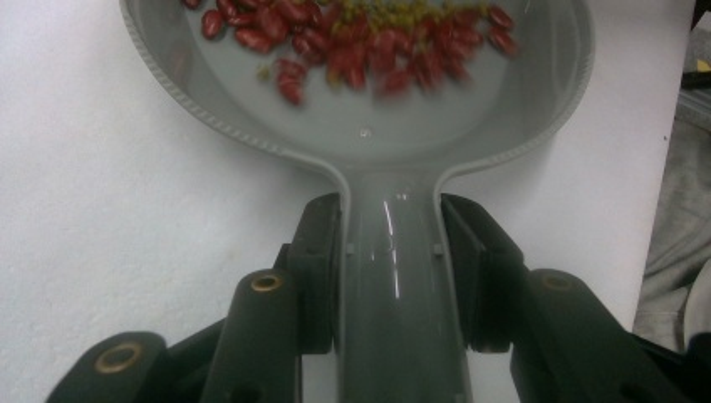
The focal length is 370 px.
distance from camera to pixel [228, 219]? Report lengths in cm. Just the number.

12.7

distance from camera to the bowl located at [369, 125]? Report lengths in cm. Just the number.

13.4

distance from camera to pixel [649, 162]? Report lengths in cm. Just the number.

16.1

